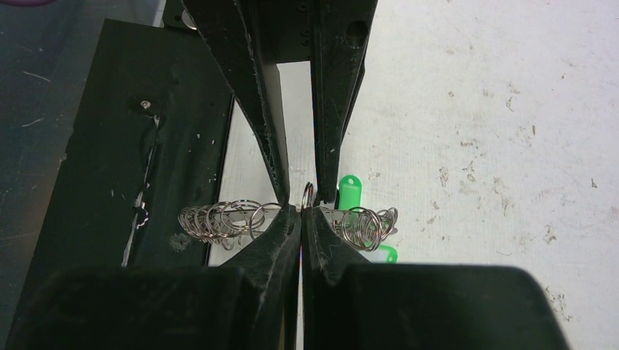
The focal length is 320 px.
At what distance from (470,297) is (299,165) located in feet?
0.921

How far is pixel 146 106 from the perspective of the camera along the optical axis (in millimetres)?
298

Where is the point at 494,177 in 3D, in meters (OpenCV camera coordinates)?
(0.205, 0.003, 0.345)

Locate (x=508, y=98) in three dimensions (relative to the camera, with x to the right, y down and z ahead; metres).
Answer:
(0.241, -0.092, 0.377)

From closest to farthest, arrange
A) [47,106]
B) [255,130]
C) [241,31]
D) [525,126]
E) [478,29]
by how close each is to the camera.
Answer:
[241,31] → [255,130] → [47,106] → [525,126] → [478,29]

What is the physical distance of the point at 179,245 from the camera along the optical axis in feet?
0.898

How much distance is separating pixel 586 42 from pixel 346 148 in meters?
0.383

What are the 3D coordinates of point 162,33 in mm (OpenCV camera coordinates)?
(-147, -143, 319)

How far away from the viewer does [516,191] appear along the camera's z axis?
1.133 feet

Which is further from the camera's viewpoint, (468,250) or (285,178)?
(468,250)

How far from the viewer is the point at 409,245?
30.9cm

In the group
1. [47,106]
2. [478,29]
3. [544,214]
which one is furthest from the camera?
[478,29]

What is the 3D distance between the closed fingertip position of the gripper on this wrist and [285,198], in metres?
0.010

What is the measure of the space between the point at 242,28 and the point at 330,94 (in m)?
0.039

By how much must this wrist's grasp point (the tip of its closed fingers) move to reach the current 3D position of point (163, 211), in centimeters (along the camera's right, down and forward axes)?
(-12.3, 1.4, 12.9)

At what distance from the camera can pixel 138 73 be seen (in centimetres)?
30.5

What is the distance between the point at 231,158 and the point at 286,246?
0.220 m

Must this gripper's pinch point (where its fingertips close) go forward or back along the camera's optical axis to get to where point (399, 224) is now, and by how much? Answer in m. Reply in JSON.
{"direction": "forward", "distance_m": 0.163}

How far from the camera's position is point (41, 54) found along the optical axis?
0.968 feet

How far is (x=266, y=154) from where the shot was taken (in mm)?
137

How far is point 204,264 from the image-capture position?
27.4cm

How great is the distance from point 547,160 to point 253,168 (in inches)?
13.20

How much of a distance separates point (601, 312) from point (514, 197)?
14.4 centimetres

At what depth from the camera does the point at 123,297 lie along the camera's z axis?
32mm

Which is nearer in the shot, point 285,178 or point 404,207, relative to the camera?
point 285,178

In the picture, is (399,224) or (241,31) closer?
(241,31)

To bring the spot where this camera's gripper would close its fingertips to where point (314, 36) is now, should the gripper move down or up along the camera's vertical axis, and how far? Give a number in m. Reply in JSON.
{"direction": "up", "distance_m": 0.066}
